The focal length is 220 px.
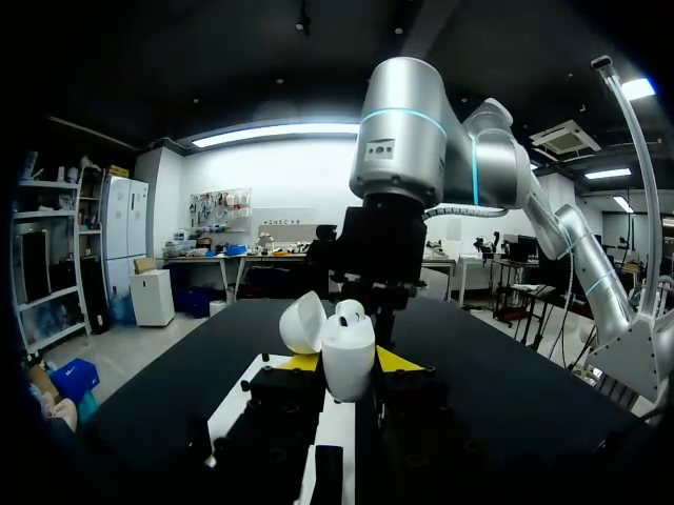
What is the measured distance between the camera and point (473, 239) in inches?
125.28

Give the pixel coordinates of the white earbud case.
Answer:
(348, 361)

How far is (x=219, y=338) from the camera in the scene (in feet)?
1.240

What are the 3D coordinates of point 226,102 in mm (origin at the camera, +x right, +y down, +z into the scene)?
(-1786, -2315, 2144)

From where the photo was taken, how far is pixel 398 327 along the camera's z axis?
0.482 m

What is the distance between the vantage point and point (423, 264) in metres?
2.297

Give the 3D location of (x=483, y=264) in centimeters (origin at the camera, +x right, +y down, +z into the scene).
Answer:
(185.1, -0.5, 274.7)

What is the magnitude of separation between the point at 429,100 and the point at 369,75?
3058 mm

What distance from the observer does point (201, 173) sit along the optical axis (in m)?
2.816

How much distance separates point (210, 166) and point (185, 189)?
59.1 cm

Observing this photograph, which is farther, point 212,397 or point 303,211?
point 303,211

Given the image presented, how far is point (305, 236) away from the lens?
3010mm

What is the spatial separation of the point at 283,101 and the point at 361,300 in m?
3.299

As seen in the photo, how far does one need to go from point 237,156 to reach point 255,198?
2.733ft

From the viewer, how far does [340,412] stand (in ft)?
0.685

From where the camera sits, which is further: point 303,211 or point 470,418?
point 303,211

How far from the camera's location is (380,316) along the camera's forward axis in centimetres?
21.6

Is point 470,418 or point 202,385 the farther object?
point 202,385
